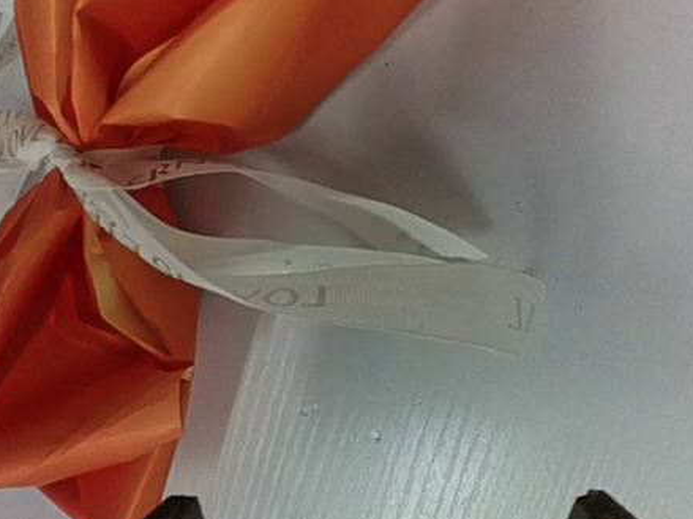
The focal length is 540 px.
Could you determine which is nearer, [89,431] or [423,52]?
[89,431]

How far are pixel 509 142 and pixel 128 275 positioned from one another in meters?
0.126

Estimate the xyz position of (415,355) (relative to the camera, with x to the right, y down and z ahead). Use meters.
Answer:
(0.023, 0.032, 0.179)

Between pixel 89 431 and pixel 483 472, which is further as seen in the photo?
pixel 483 472

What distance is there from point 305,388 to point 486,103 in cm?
11.7

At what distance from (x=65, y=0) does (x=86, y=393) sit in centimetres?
11.7

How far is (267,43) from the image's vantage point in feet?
0.424

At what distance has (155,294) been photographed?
155 mm

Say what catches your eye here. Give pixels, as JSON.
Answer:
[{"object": "ribbon", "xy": [365, 287]}]

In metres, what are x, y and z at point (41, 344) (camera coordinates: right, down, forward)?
(-0.108, 0.030, 0.171)

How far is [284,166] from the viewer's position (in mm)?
189

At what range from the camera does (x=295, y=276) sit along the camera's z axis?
0.146 metres

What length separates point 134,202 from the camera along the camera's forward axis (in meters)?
0.145

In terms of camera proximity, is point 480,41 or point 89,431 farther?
point 480,41

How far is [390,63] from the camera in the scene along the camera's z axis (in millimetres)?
179

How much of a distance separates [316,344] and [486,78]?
0.108 metres

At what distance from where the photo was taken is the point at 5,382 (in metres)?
0.169

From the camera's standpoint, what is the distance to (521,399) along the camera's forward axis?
17.0 cm
